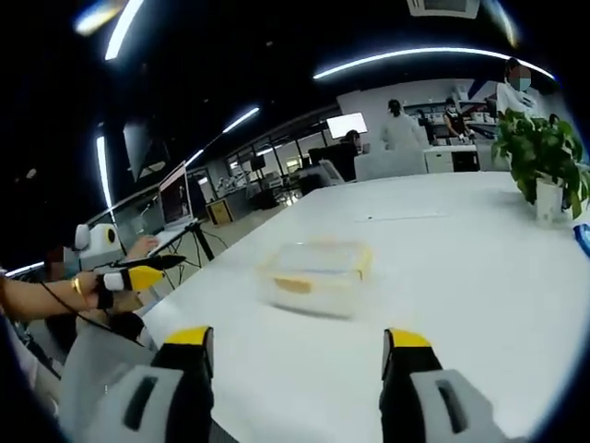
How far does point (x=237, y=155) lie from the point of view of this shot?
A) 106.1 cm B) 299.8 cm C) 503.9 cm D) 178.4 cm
C
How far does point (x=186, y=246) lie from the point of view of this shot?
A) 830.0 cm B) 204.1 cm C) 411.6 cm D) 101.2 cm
C
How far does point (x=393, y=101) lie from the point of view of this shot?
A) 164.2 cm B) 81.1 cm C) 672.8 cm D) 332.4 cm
A
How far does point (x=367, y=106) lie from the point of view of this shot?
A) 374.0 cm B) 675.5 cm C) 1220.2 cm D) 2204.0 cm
A
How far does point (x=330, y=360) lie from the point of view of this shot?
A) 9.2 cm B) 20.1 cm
B
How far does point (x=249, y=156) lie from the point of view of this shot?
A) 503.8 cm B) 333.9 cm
A
